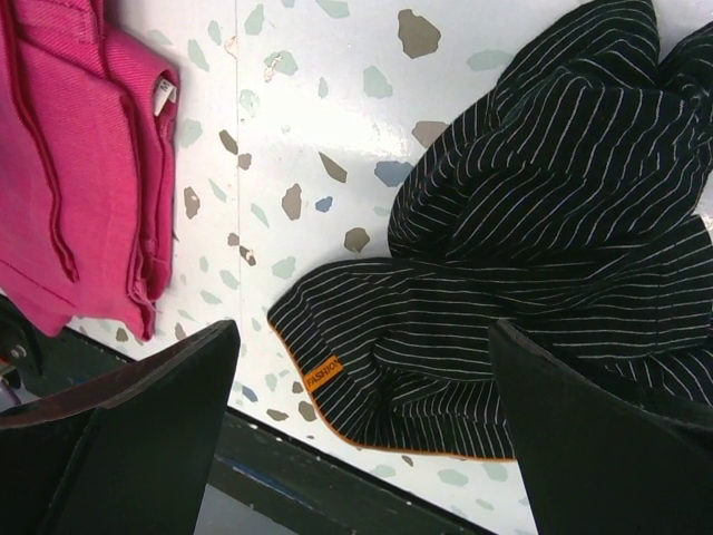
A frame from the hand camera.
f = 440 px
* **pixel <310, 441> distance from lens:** 32 cm
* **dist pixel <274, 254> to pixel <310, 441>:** 15 cm
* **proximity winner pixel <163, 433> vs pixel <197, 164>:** pixel <163, 433>
